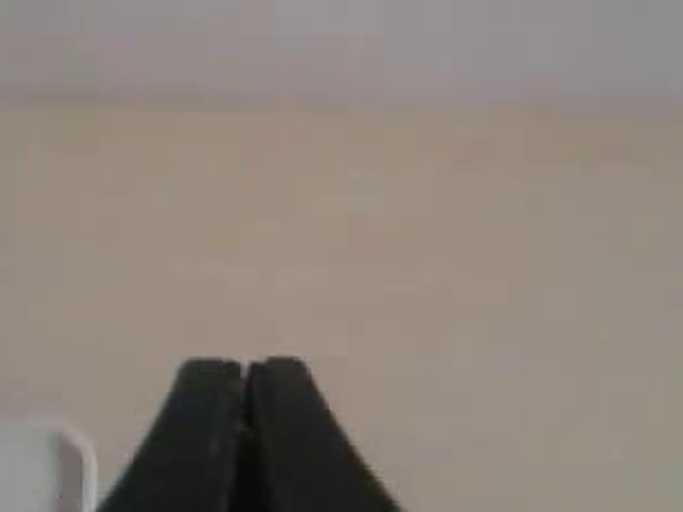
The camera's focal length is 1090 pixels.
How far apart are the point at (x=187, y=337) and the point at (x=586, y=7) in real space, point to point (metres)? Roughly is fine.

Estimated: 0.25 m.

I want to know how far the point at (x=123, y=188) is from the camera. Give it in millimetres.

580 mm or so.

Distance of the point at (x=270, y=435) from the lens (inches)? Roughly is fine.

About 4 in from the camera.

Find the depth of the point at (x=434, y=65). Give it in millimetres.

It's roughly 584 mm from the lens.

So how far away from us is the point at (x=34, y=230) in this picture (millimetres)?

The depth is 567 mm.

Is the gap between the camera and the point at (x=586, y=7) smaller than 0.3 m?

nope

